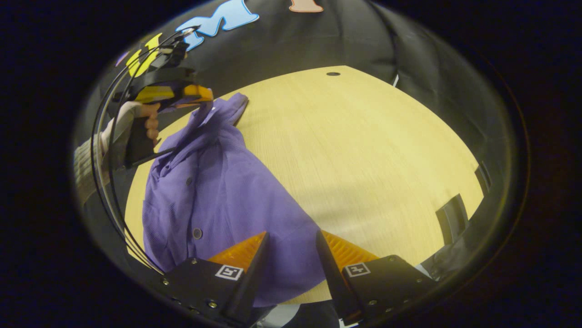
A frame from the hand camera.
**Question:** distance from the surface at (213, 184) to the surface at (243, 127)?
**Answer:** Straight line: 17.7 centimetres.

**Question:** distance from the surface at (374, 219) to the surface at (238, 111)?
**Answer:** Straight line: 40.7 centimetres.

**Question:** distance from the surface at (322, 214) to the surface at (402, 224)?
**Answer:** Straight line: 11.3 centimetres.

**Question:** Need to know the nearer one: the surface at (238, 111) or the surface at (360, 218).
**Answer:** Should be the surface at (360, 218).

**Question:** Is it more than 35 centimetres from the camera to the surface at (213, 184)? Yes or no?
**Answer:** no

